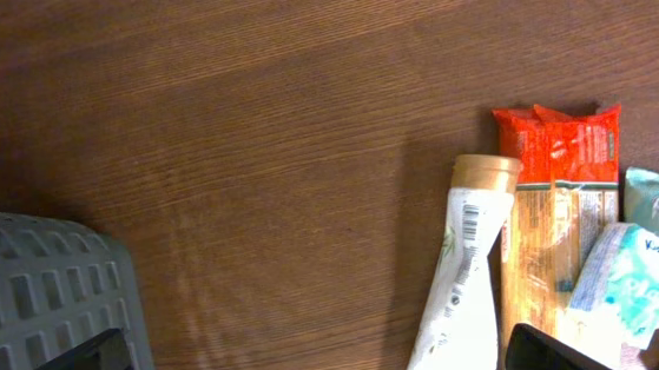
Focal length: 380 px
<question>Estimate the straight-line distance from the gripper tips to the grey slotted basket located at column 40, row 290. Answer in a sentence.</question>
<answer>That's about 21.5cm.</answer>
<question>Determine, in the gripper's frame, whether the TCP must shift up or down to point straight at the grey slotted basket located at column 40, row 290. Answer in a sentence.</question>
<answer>Shift down.</answer>
